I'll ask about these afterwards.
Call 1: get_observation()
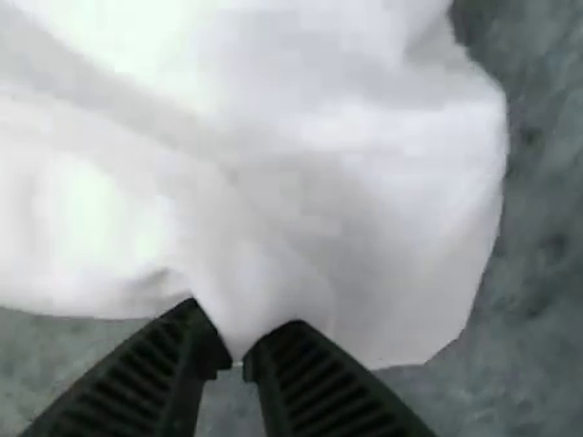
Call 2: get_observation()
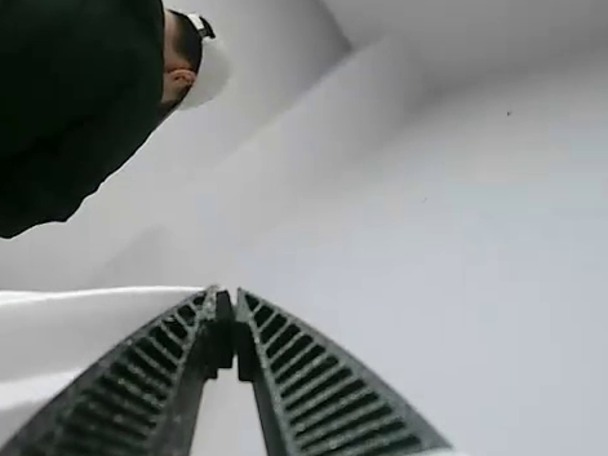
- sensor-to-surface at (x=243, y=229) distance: 1.486 meters
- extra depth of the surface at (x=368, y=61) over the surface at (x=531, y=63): 0.250 meters
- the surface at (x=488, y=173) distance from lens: 1.017 meters
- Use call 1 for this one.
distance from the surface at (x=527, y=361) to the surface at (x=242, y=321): 0.090 meters
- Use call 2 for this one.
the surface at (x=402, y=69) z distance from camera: 1.593 meters
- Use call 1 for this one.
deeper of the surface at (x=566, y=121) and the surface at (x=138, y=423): The surface at (x=566, y=121)
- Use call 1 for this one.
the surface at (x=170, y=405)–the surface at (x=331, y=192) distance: 0.061 meters
